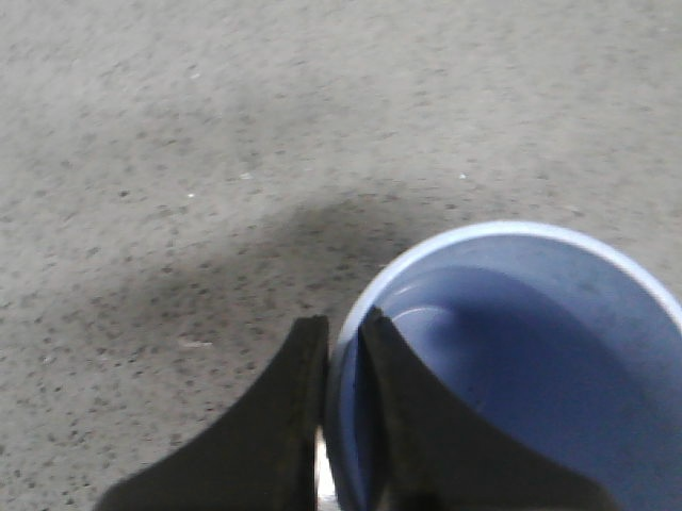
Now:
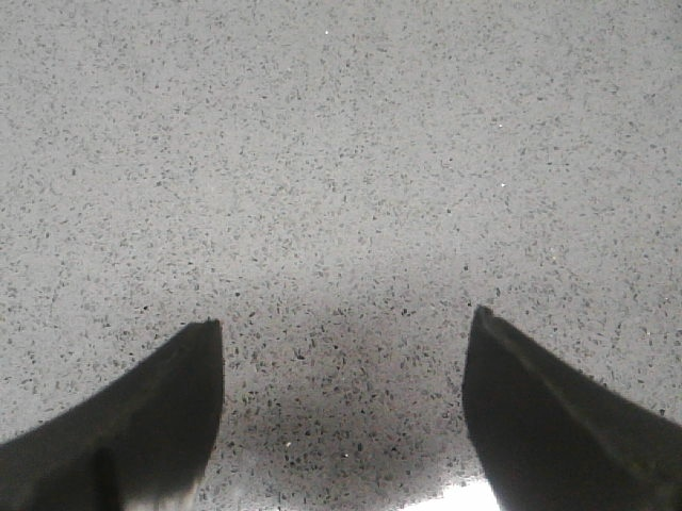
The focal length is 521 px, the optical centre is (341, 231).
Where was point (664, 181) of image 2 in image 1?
out of view
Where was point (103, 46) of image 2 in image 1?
out of view
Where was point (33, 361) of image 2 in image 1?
out of view
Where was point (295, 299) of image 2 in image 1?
out of view
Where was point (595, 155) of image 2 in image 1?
out of view
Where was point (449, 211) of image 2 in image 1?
out of view
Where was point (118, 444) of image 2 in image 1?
on the gripper
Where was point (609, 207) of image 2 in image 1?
out of view
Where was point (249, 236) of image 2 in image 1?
out of view
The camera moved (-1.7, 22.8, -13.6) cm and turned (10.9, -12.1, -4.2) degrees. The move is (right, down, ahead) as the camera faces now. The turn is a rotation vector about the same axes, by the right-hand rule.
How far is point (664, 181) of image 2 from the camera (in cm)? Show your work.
Same point in image 1: out of view, so can't triangulate
Depth ≈ 29.4 cm
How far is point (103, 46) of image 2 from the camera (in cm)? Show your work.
Same point in image 1: out of view, so can't triangulate
Depth ≈ 32.7 cm
